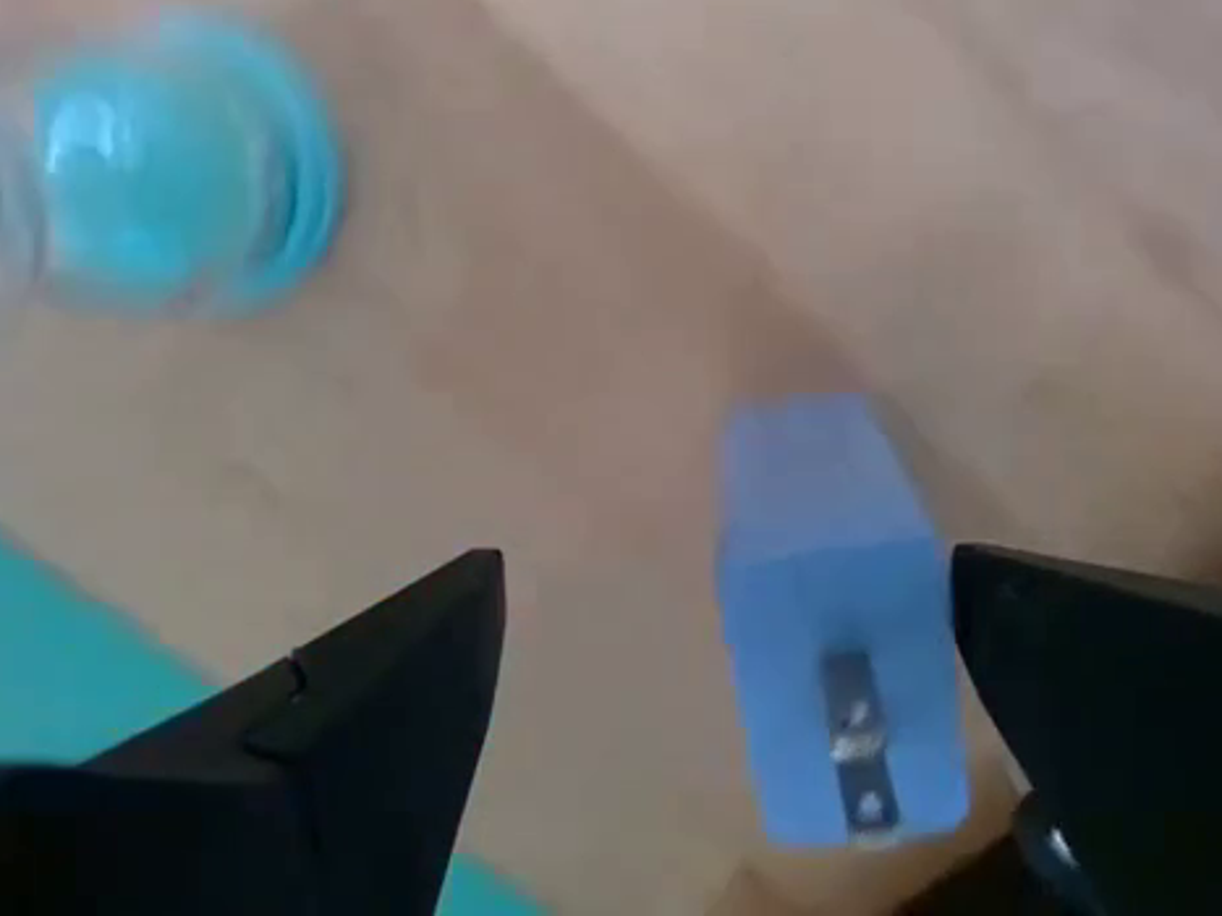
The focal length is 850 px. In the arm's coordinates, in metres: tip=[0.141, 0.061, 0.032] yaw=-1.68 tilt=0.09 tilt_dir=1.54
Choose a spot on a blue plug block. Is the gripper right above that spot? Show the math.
Blue plug block: pixel (833, 558)
Where the gripper would land: (741, 585)
Gap right in the image ≈ 0.010 m
Gap up in the image ≈ 0.009 m
Image right, in the arm's axes = (cos(yaw), sin(yaw)) = (cos(-1.68), sin(-1.68)) = (-0.109, -0.994)
Image up, in the arm's axes = (-sin(yaw), cos(yaw)) = (0.994, -0.109)
Move = gap right × image right + gap up × image up = 0.010 × (-0.109, -0.994) + 0.009 × (0.994, -0.109) = (0.008, -0.011) m
New position = tip + move = (0.141, 0.061) + (0.008, -0.011) = (0.149, 0.050) m
Length of the move = √(0.008² + (-0.011)²) = 0.014 m
Lined up (within 0.02 m)? 0.014 < 0.02, so yes
